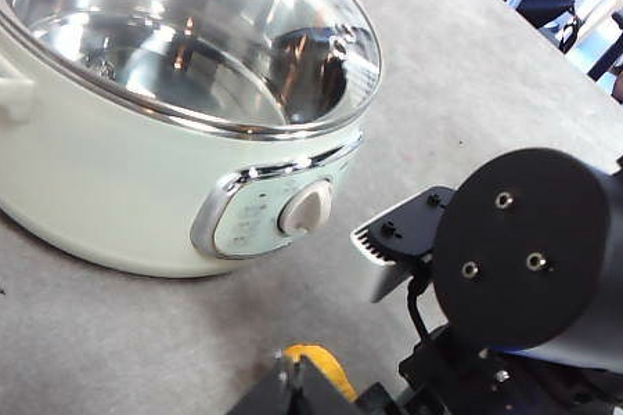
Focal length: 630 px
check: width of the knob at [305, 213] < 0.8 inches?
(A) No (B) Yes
A
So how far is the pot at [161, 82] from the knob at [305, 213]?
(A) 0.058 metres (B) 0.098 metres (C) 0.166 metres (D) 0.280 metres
C
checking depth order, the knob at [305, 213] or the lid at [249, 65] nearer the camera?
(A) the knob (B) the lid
A
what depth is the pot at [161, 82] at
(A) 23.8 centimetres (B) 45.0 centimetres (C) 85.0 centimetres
B
